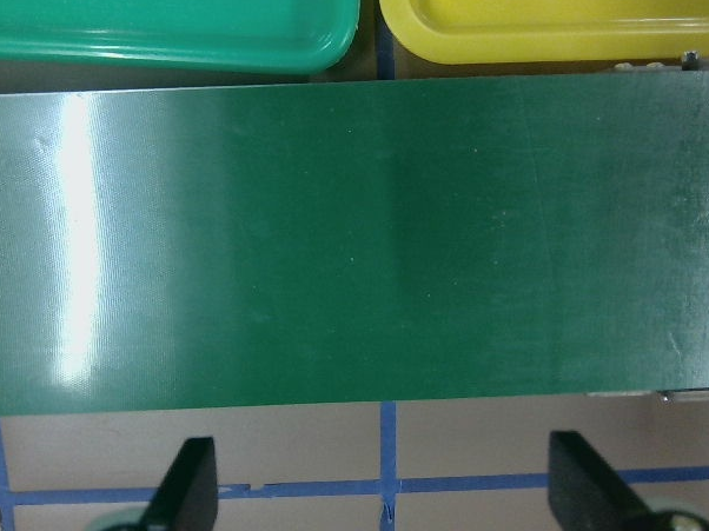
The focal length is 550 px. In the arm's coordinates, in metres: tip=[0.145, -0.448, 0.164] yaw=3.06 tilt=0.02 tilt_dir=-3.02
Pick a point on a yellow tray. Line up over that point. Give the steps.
Yellow tray: at (451, 13)
Going straight down, the gripper lands at: (360, 346)
Error right in the image: about 0.055 m
Error up in the image: about 0.169 m
Image right, in the arm's axes = (cos(yaw), sin(yaw)) = (cos(3.06), sin(3.06)) = (-0.997, 0.082)
Image up, in the arm's axes = (-sin(yaw), cos(yaw)) = (-0.082, -0.997)
Move = error right * image right + error up * image up = 0.055 * (-0.997, 0.082) + 0.169 * (-0.082, -0.997) = (-0.069, -0.164) m
New position = tip + move = (0.145, -0.448) + (-0.069, -0.164) = (0.076, -0.612) m
Length of the move = sqrt((-0.069)^2 + (-0.164)^2) = 0.178 m
Already lined up (within 0.02 m)? 0.178 >= 0.02, so no
